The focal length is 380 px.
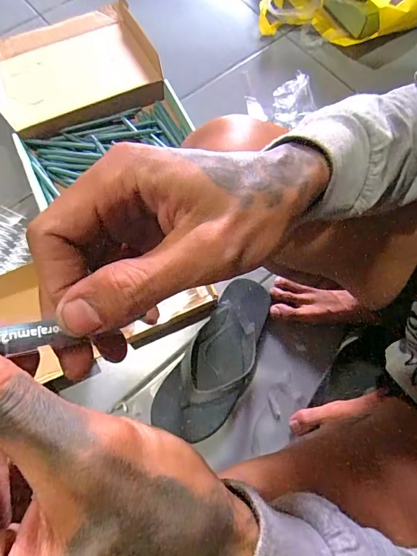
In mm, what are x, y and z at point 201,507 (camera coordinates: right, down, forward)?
(-2, 76, 134)

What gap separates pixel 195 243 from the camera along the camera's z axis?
0.477 ft

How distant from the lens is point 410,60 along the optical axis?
87.0 cm

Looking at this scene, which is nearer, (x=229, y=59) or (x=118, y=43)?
(x=118, y=43)

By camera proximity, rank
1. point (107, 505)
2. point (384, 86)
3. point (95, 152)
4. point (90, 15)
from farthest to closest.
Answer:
point (384, 86)
point (90, 15)
point (95, 152)
point (107, 505)

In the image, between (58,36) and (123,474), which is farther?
(58,36)

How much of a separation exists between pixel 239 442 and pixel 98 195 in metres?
0.52

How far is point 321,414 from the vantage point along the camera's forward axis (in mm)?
568

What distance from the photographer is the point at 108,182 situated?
0.490ft

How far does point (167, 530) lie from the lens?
124 millimetres

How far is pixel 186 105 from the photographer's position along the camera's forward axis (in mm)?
758

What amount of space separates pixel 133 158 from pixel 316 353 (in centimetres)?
51.8

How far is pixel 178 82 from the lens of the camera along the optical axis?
4.113 ft

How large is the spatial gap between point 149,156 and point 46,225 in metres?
0.05

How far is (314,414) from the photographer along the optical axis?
570 mm

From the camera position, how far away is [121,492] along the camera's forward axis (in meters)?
0.12

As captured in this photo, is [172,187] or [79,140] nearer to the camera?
[172,187]

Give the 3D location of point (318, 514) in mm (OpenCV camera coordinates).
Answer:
(53, 113, 192)

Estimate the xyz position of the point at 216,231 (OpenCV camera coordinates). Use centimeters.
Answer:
(0.3, -1.9, 14.8)

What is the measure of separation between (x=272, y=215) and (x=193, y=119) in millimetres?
694

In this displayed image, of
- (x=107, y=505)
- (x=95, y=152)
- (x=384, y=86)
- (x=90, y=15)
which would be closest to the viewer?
(x=107, y=505)

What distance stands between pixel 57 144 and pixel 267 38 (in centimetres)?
50.2
